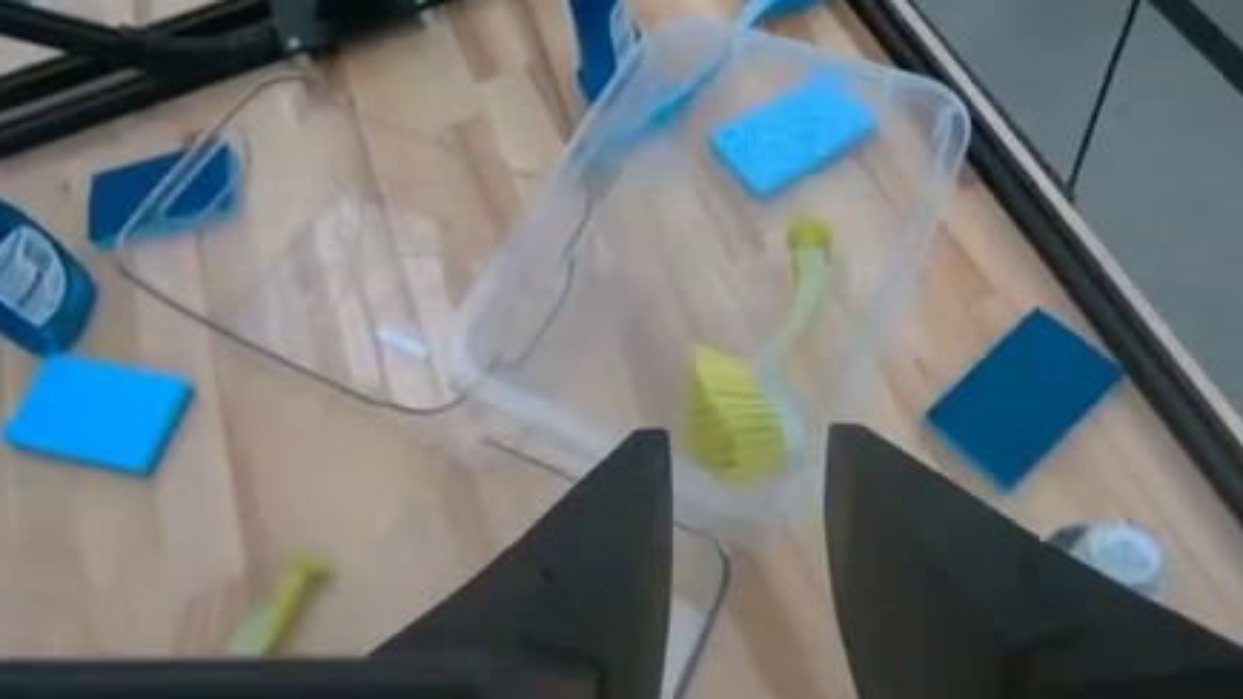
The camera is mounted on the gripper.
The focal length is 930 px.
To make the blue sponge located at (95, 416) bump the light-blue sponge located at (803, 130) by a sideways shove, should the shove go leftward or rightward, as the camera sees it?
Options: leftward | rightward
rightward

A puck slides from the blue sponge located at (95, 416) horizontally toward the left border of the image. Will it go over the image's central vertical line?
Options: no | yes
no

